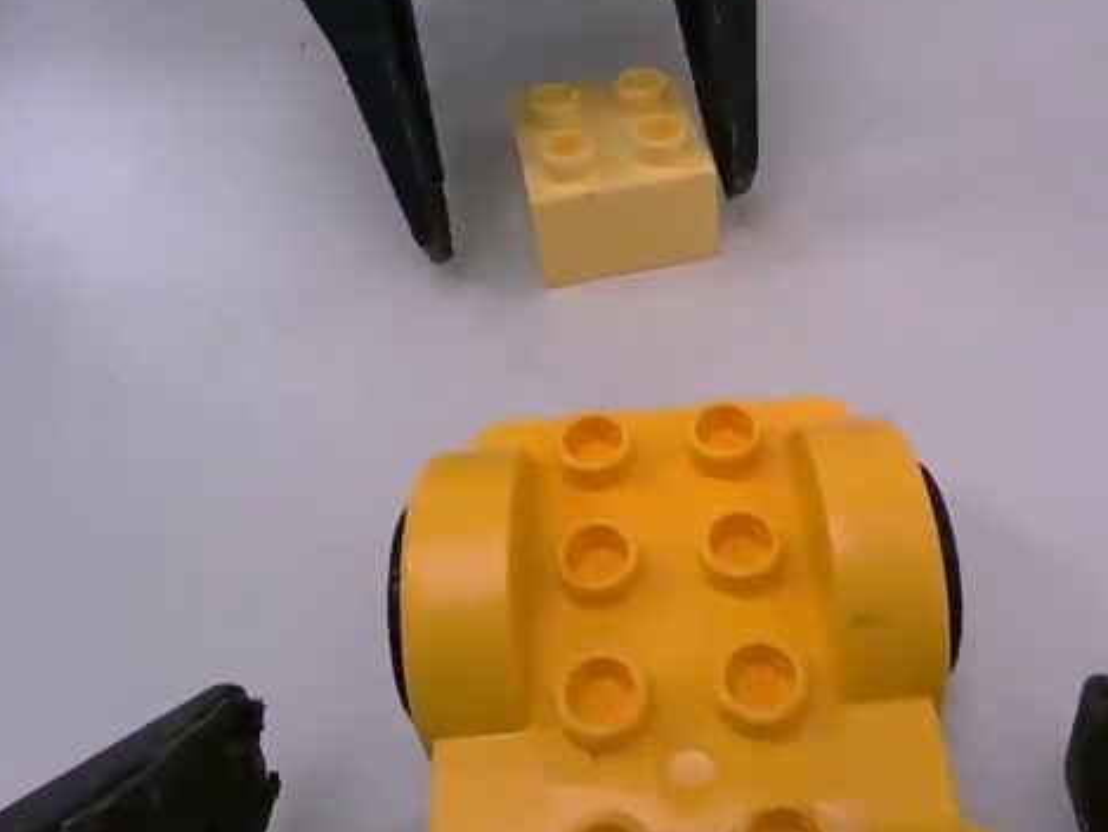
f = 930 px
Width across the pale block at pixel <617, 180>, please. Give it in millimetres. Just about 31 mm.
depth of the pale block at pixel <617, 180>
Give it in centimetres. About 15.5 cm from the camera.
